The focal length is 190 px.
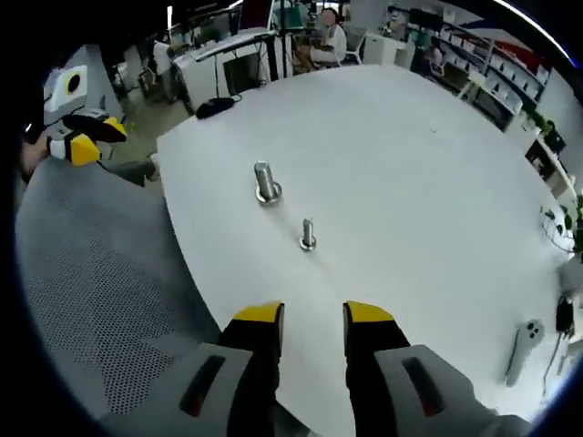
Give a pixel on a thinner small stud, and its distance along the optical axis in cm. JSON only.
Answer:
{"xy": [308, 235], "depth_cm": 21.7}

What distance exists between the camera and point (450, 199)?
0.275m

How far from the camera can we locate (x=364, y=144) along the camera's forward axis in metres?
0.339

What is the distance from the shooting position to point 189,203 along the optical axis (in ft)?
0.910

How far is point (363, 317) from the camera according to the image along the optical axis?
86 millimetres

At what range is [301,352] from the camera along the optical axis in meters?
0.175

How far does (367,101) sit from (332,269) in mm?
461

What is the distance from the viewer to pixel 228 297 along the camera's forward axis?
206 millimetres

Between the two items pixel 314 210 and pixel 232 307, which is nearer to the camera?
pixel 232 307

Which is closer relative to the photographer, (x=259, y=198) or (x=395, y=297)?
(x=395, y=297)

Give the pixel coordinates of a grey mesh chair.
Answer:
[91,300]

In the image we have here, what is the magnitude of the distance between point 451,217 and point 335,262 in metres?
0.217

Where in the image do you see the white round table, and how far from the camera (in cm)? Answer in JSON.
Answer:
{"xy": [428, 182], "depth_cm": 29.3}

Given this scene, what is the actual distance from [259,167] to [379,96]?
0.479 m

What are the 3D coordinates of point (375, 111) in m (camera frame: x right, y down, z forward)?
(0.175, -0.272, 0.410)

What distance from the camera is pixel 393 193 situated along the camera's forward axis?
0.279 metres

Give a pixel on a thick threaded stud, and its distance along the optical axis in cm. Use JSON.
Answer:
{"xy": [266, 182], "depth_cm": 23.3}

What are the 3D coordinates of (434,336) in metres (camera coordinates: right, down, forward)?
(0.162, 0.149, 0.171)

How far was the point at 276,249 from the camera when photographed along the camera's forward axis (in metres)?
0.237

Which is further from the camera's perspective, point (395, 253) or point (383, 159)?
point (383, 159)

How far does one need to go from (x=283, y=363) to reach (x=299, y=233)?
6.40 inches
